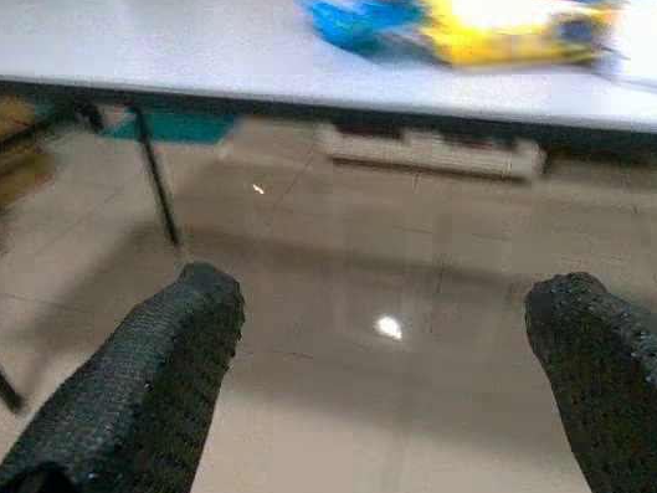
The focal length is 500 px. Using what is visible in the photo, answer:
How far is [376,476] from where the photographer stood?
853 mm

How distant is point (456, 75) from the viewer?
420 millimetres

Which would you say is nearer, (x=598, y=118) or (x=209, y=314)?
(x=209, y=314)

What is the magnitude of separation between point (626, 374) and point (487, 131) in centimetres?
32.6

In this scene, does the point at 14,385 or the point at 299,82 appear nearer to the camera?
the point at 299,82

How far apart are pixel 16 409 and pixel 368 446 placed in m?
0.67

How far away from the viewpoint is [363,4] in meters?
0.48

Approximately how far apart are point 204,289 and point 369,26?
42.9 centimetres

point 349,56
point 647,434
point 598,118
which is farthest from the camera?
point 349,56

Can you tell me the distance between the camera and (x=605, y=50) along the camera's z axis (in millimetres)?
406

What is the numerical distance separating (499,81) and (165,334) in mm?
400

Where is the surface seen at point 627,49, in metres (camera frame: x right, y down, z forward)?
(0.244, -0.161, 0.396)

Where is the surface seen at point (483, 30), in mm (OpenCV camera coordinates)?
(130, -181, 413)

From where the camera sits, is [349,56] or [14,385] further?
[14,385]

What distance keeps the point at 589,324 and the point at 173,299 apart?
0.07 m

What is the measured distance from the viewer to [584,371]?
3.19 inches

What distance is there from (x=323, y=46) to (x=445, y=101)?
174 mm

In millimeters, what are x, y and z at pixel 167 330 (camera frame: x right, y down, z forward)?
(-23, 12, 72)

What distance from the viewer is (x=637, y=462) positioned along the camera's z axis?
6.6cm

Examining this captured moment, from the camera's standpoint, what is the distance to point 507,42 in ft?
1.35

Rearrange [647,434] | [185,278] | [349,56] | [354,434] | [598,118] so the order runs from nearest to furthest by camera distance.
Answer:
[647,434] → [185,278] → [598,118] → [349,56] → [354,434]

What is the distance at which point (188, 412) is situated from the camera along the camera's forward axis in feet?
0.25

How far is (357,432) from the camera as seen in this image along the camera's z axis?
36.04 inches
